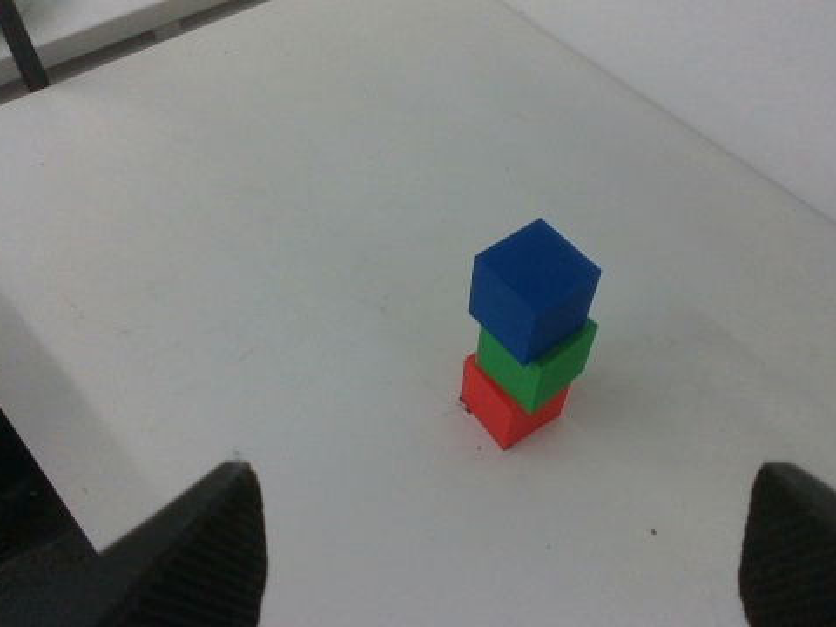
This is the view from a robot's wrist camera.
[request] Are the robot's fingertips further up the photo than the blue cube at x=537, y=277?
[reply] no
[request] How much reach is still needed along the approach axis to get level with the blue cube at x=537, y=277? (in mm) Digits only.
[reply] 307
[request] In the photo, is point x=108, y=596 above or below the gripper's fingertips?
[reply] below
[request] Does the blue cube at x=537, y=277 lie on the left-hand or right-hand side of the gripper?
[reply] right
